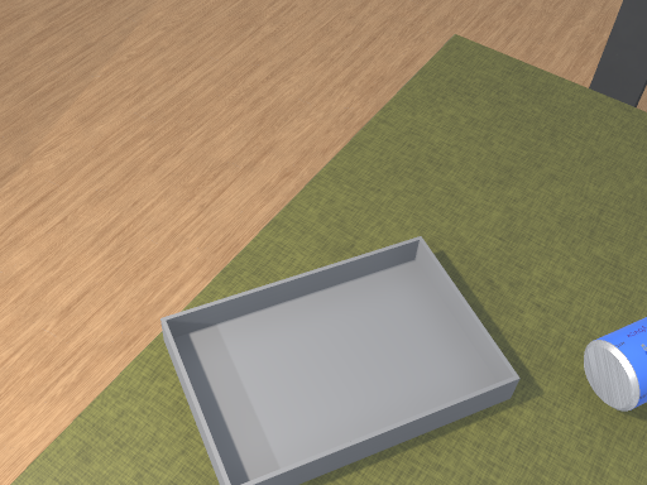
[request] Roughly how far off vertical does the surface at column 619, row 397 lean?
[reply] 0°
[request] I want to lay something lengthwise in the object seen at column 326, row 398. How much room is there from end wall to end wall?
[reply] 259 mm
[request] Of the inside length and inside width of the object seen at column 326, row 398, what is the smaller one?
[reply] 169 mm
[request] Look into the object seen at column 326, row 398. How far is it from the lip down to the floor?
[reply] 31 mm
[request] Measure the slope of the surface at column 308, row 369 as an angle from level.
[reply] 0°
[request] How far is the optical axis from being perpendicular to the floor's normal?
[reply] 49°
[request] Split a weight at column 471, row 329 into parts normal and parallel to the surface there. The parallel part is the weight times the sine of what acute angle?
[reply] 89°
